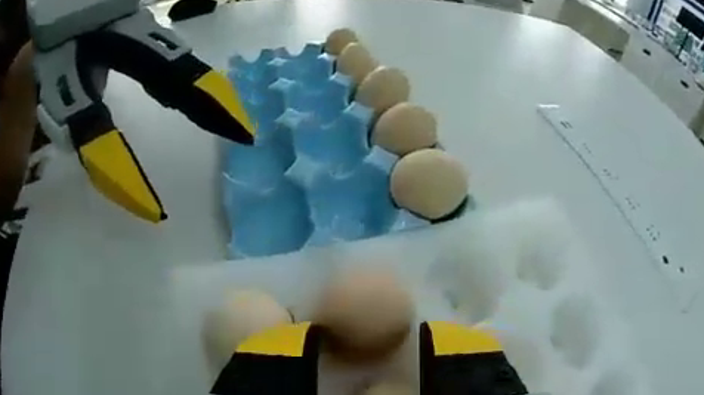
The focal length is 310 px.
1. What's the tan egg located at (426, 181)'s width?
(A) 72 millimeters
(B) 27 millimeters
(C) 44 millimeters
(C) 44 millimeters
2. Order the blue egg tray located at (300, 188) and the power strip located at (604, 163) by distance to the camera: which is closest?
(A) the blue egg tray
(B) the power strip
(A) the blue egg tray
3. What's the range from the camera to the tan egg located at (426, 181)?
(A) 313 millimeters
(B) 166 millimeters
(B) 166 millimeters
